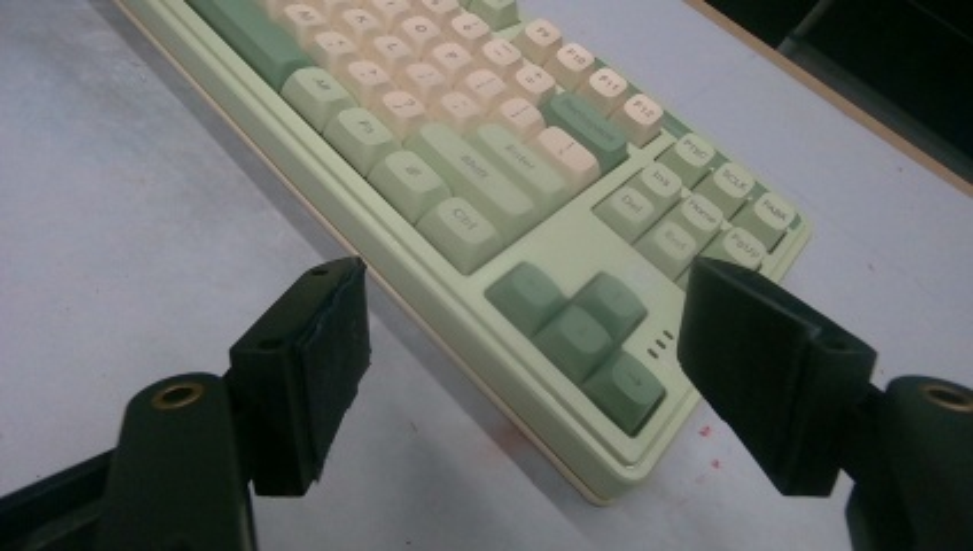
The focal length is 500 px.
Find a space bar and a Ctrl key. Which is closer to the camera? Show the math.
Space bar: at (262, 42), depth ≈ 17.3 cm
Ctrl key: at (455, 226), depth ≈ 15.0 cm
Depths: 15.0 < 17.3
Closer: Ctrl key
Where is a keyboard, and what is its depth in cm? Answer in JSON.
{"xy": [528, 198], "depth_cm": 16.4}
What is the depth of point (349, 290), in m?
0.091
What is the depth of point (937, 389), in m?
0.066
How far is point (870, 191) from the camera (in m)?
0.312
